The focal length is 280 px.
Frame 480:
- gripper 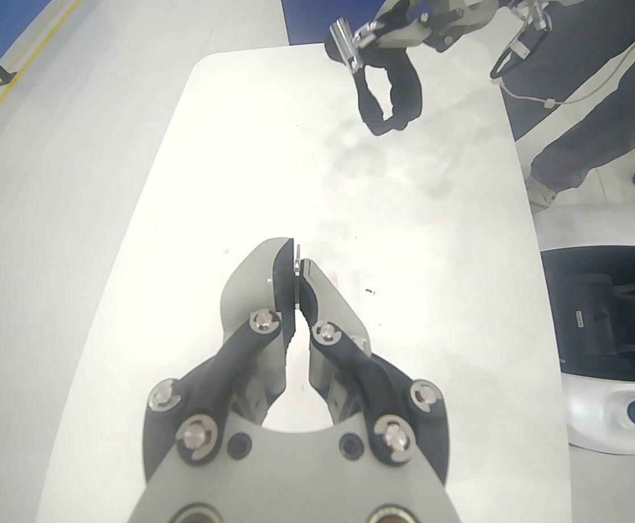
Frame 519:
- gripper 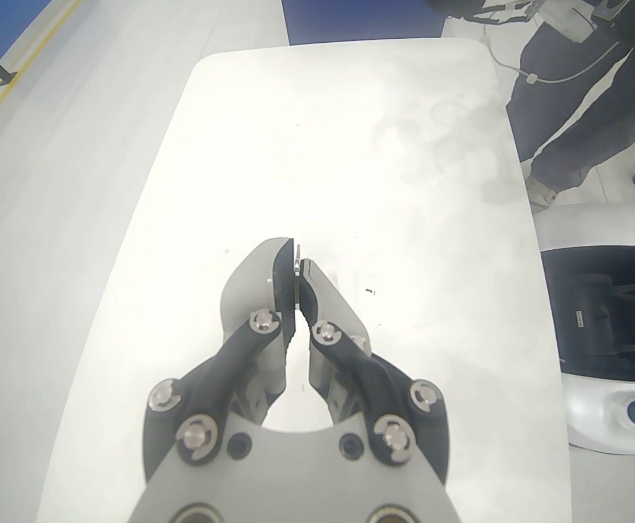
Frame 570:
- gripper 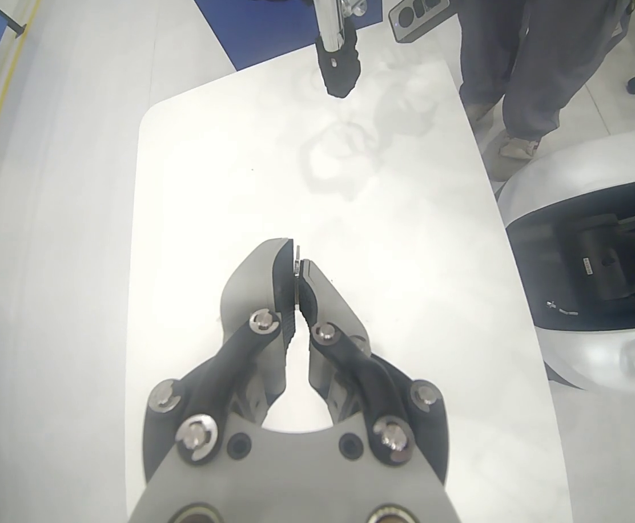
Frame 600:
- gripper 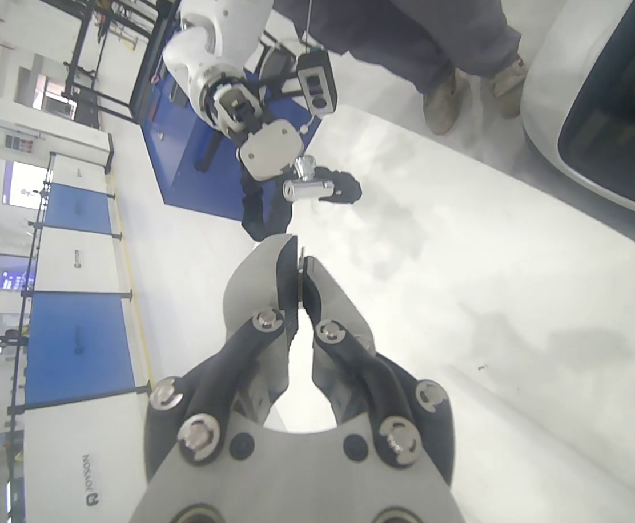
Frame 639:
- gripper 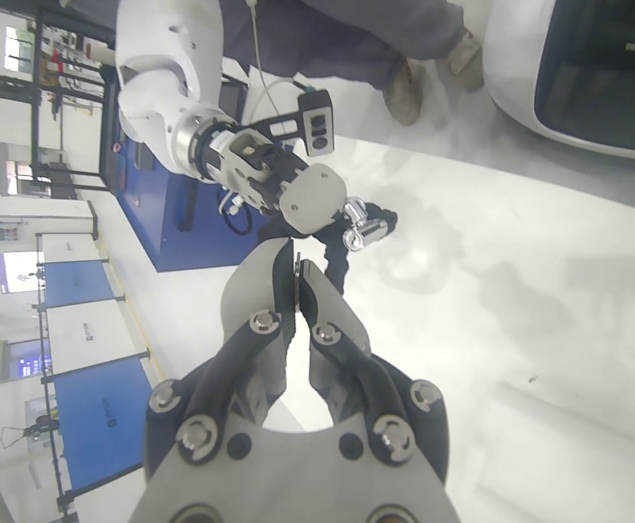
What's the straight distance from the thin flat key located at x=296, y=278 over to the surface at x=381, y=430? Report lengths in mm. It's about 77 mm.
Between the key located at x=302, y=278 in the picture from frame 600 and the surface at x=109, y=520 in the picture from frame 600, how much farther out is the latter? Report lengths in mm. I'd say 1785 mm.
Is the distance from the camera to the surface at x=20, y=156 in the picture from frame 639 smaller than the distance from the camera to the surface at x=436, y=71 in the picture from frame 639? no
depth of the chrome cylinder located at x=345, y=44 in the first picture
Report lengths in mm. I'd estimate 277 mm.
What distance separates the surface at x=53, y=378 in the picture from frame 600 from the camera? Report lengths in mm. Estimated at 2414 mm.
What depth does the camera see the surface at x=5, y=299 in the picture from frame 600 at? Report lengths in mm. 4023 mm.
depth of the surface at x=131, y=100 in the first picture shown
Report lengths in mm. That's 1585 mm.
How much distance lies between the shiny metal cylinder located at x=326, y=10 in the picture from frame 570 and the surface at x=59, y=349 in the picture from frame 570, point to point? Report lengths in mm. It's about 1887 mm.
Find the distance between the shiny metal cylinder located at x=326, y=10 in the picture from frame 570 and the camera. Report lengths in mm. Its depth is about 173 mm.
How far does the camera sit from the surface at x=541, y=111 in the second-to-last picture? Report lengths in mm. I'd say 601 mm.
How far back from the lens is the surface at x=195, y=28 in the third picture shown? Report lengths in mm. Maybe 1586 mm.
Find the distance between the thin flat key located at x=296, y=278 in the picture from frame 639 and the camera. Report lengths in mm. 128 mm or so.
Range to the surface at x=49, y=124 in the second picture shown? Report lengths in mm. About 1611 mm from the camera.
